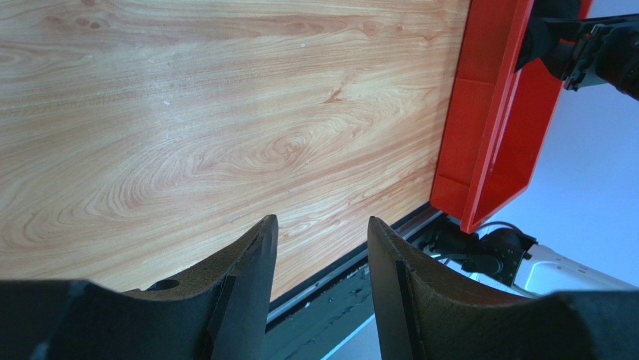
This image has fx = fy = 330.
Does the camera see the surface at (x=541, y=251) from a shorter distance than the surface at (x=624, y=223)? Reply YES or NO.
YES.

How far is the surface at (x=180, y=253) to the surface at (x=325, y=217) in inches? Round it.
6 inches.

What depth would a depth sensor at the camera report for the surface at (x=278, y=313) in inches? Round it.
14 inches.

